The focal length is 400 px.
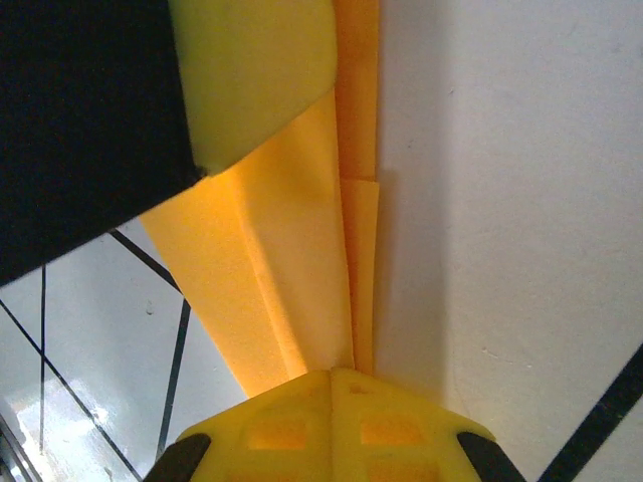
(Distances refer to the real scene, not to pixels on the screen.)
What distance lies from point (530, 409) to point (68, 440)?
0.758 ft

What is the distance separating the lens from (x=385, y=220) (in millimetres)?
81

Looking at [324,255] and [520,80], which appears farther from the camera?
[324,255]

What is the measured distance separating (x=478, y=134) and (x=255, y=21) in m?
0.041

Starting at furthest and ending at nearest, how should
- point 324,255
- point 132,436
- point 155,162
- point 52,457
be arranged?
point 52,457, point 132,436, point 324,255, point 155,162

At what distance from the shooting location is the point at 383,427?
7.0cm

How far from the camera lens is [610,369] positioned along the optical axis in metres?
0.063

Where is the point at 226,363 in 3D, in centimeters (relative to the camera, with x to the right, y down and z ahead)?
(-2.8, 3.5, 11.7)

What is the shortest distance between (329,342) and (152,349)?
3.28 inches

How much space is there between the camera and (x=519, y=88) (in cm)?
6.3

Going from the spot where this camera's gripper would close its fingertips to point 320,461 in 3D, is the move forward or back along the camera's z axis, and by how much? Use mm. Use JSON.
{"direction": "back", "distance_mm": 36}

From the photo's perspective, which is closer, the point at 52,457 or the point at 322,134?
the point at 322,134

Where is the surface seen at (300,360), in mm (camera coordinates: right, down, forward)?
(-5, 28, 96)

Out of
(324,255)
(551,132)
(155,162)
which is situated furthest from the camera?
(324,255)

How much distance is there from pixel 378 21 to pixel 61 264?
0.553 ft

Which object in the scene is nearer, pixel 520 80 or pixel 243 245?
pixel 520 80

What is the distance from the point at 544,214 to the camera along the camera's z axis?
0.064 meters

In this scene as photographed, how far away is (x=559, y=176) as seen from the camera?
0.062 m

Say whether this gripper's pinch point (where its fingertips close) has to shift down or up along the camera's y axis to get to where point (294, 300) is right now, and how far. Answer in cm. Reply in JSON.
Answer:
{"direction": "up", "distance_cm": 2.1}

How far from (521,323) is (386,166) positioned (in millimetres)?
38

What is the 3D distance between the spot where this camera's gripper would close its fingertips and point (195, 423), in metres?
0.067

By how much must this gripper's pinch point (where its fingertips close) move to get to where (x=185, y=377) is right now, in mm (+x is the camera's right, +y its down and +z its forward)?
(-48, 10, 40)

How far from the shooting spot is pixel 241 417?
0.069 m

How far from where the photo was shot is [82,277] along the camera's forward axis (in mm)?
165

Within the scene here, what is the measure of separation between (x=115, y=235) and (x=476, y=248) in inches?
4.94

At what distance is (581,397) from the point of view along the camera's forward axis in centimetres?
6.6

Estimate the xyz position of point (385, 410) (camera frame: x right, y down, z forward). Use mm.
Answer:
(11, 30, 71)
